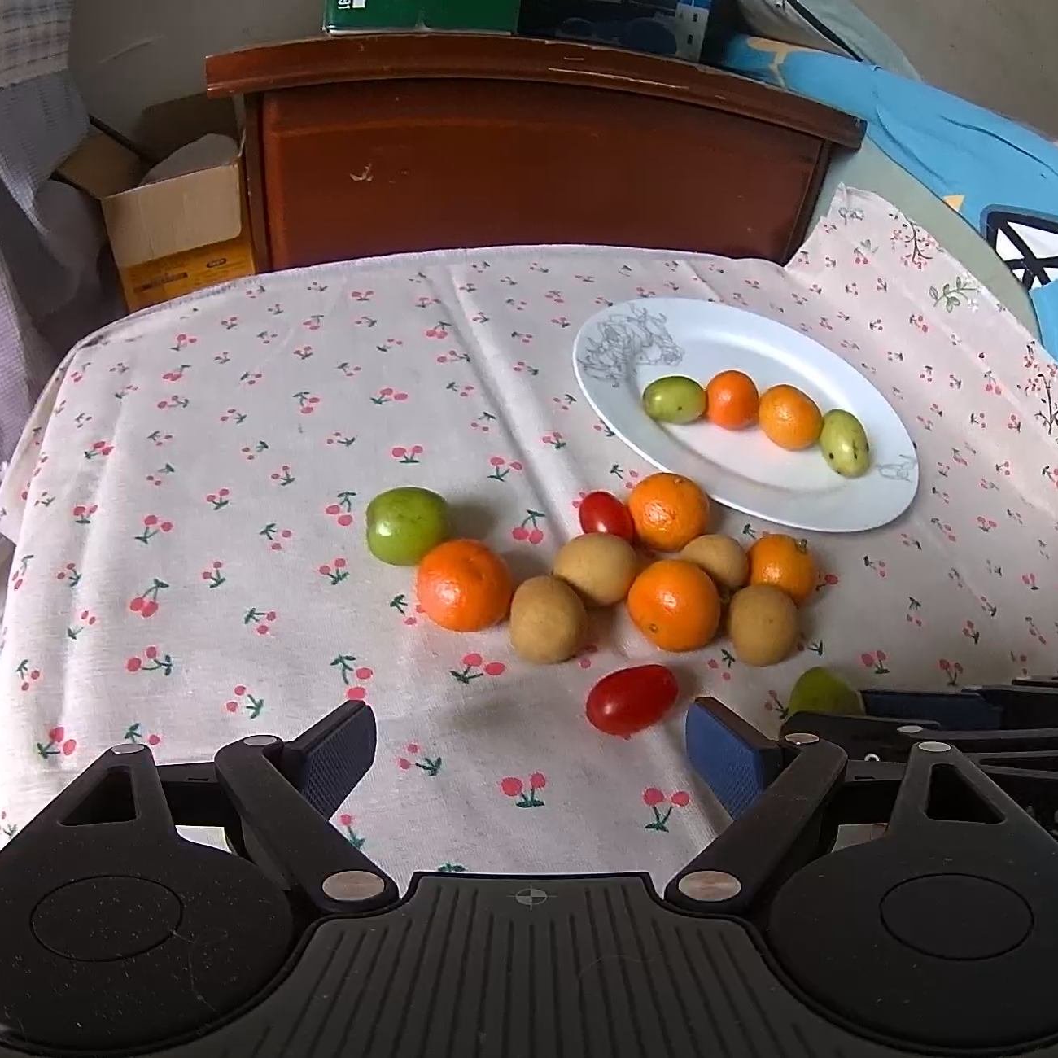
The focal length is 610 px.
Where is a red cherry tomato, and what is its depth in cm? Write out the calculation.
Position in the image: (629, 699)
Edge pixels: (588, 720), (675, 677)
Apparent span = √((675 − 588)² + (720 − 677)²) = 97 px
True span ≈ 3.2 cm
Depth = focal length × true span ÷ apparent span = 610 × 3.2 ÷ 97 = 20.1 cm
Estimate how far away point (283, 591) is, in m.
0.213
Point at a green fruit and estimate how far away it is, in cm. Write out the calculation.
Position in the image: (403, 519)
Edge pixels: (366, 526), (448, 526)
Apparent span = 448 − 366 = 82 px
True span ≈ 3.0 cm
Depth = focal length × true span ÷ apparent span = 610 × 3.0 ÷ 82 = 22.3 cm
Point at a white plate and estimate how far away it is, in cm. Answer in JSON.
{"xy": [634, 343], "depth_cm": 33.4}
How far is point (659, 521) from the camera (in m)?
0.234
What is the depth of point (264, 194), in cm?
31.8
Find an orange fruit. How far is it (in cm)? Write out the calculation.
Position in the image: (461, 578)
Edge pixels: (416, 585), (513, 585)
Apparent span = 513 − 416 = 97 px
True span ≈ 3.3 cm
Depth = focal length × true span ÷ apparent span = 610 × 3.3 ÷ 97 = 20.8 cm
